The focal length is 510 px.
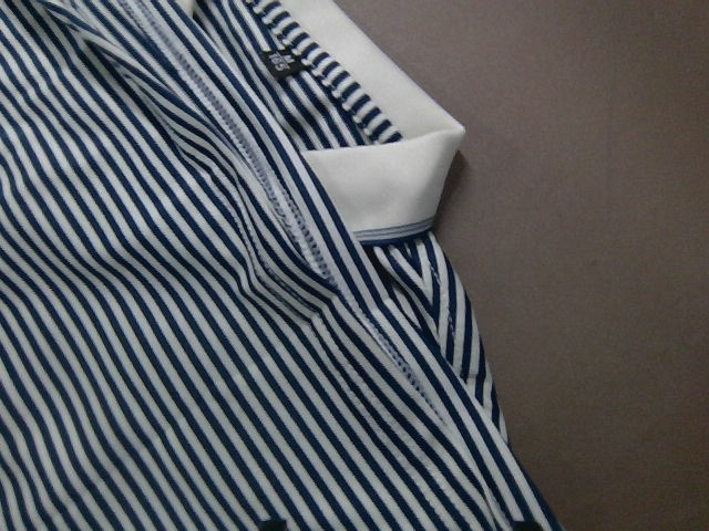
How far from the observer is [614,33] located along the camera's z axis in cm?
21.5

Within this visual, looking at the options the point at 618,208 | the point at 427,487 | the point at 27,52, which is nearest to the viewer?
the point at 427,487

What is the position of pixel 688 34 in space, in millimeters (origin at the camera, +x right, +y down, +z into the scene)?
(139, -96, 212)

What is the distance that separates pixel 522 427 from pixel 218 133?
0.532 feet

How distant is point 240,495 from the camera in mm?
182

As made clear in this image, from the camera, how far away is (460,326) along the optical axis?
0.609ft

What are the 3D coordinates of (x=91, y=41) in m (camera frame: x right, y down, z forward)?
(-0.113, -0.095, 0.218)

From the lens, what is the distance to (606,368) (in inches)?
7.36

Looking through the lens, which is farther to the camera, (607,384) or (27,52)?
(27,52)

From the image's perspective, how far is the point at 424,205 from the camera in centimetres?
19.3

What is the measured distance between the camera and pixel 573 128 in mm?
207

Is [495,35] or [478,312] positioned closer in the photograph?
[478,312]

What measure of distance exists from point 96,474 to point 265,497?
64 millimetres

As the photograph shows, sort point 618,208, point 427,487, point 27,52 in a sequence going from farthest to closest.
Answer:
point 27,52 > point 618,208 > point 427,487

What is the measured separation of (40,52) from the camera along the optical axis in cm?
22.9

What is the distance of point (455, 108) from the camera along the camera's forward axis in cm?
21.2

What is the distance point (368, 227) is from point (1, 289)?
15.2 cm

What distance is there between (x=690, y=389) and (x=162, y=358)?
0.194m

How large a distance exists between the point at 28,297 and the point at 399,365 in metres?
0.152

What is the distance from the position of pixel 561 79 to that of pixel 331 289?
130mm

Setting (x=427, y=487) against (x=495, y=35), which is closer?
(x=427, y=487)

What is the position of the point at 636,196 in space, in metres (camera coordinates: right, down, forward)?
(0.109, -0.026, 0.199)

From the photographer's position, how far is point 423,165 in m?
0.192
